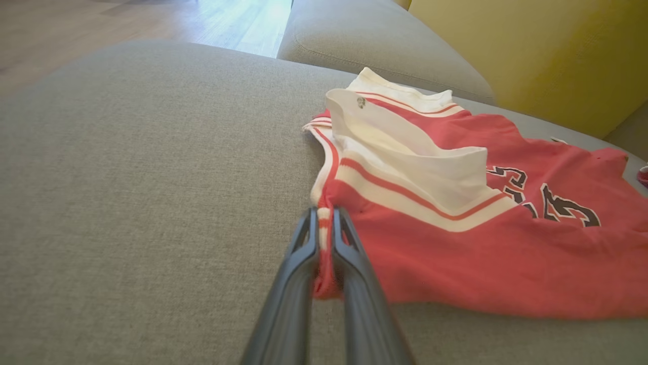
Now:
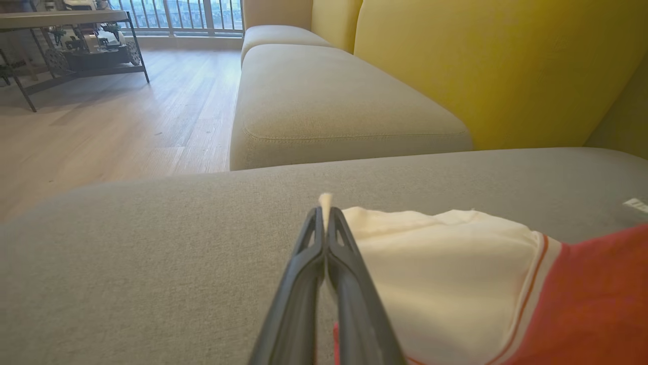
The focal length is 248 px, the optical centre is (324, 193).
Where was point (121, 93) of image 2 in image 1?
[169, 0]
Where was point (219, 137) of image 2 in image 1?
hidden
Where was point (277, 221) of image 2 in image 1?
[324, 86]
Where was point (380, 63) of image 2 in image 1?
[432, 24]
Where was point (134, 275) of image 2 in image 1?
[219, 84]
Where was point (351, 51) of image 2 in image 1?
[406, 8]
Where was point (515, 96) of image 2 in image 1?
[549, 73]
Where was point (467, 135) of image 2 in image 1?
[494, 103]
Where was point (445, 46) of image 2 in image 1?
[500, 16]
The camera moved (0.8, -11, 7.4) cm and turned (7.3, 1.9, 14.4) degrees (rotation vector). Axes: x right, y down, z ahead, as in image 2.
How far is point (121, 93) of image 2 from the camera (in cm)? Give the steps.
In image 1: (169, 0)
Lens distortion: too large to triangulate
Estimated depth ≈ 158.9 cm
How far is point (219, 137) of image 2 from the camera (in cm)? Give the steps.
In image 1: hidden, so can't triangulate
Estimated depth ≈ 117.6 cm
